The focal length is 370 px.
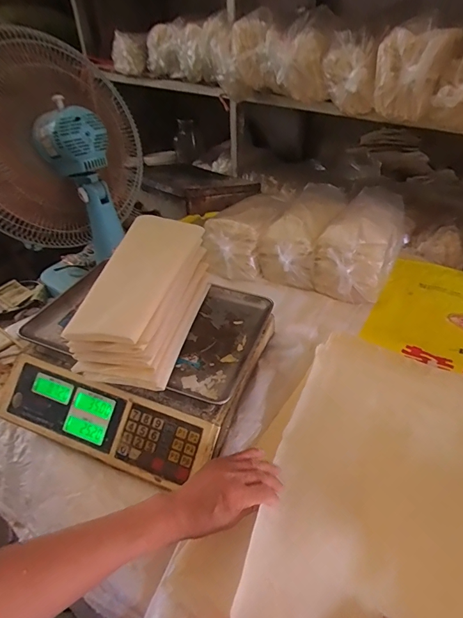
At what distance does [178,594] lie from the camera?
1.296ft

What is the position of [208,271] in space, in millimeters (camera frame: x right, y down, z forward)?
(-52, -83, 829)

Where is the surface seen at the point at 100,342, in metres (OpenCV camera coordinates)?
(-0.162, 0.042, 0.456)

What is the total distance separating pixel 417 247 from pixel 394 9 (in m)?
0.511

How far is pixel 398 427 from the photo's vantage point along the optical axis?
0.528 meters

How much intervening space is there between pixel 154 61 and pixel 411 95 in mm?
773

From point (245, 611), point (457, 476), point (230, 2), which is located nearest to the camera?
point (245, 611)

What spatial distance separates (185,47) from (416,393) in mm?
1034

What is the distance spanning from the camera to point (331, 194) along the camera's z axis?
0.926 metres

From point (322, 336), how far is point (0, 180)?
693 millimetres

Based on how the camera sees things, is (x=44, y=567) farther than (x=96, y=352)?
No

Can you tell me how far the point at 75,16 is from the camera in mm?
1291

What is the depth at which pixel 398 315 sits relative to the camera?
2.324 feet

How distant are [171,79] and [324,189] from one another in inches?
24.03

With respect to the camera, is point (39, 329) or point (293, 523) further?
point (39, 329)

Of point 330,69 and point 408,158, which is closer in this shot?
point 330,69

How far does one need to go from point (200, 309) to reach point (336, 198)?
518mm

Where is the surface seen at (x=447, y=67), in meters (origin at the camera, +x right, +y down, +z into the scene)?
(0.386, -0.430, 0.655)

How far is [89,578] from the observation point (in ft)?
1.141

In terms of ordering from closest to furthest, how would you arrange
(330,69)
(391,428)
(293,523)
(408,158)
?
(293,523) → (391,428) → (330,69) → (408,158)

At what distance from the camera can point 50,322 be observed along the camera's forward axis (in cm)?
57.4

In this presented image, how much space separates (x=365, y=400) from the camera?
561 mm

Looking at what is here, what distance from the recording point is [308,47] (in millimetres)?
776
